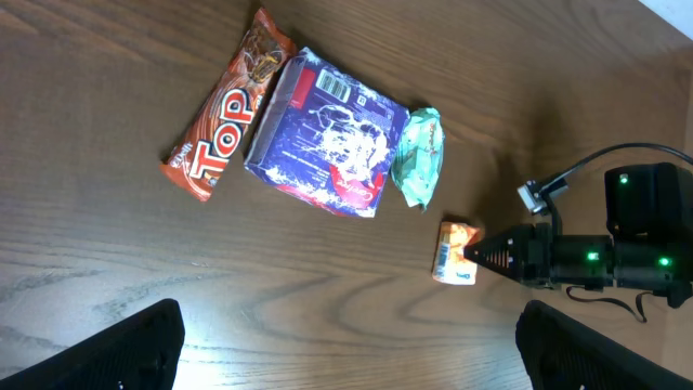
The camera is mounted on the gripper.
Q1. please estimate depth for the surface at column 370, row 172
a) 120.7 cm
b) 34.0 cm
c) 64.1 cm
A1. b) 34.0 cm

Q2. does the camera sit more than 100 cm from the surface at column 556, row 89
a) Yes
b) No
A2. b) No

Q3. is the surface at column 252, row 60 closer than 10 cm to the camera
a) No
b) Yes
A3. a) No

Q4. What depth does the camera see the surface at column 459, row 94 at?
a) 46.2 cm
b) 17.1 cm
c) 75.8 cm
d) 28.1 cm
A4. a) 46.2 cm

Q5. Given the surface at column 20, row 313 and the surface at column 601, row 247, return the one closer to the camera.
a) the surface at column 20, row 313
b) the surface at column 601, row 247
A5. a) the surface at column 20, row 313

Q6. How long would a straight line from the surface at column 556, row 89 to the surface at column 601, row 247 be?
a) 45.0 cm
b) 30.0 cm
A6. b) 30.0 cm

Q7. Compute the depth of the surface at column 558, row 363 in camera coordinates.
a) 21.2 cm
b) 35.0 cm
c) 12.8 cm
d) 7.8 cm
A7. d) 7.8 cm

Q8. Distance of the surface at column 459, row 94 relative to the surface at column 20, row 313?
a) 49.8 cm
b) 14.3 cm
c) 26.7 cm
A8. a) 49.8 cm

